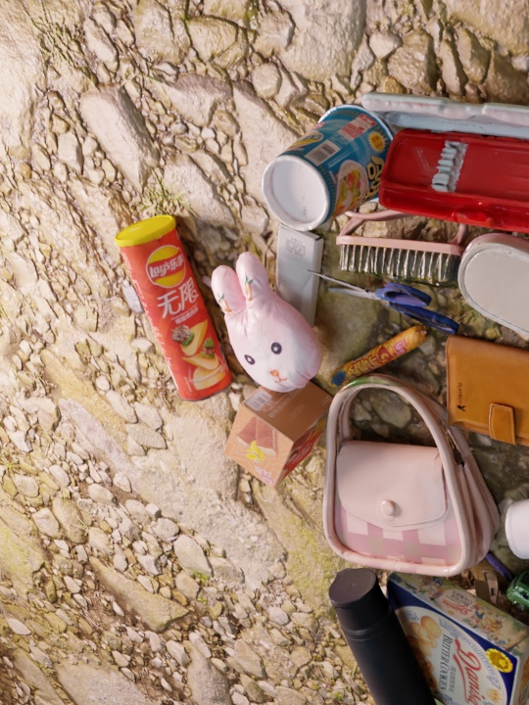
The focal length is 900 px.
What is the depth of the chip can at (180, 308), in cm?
105.9
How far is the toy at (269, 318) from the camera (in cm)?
97.8
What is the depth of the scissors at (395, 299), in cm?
89.4
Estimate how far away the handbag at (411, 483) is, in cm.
100.5
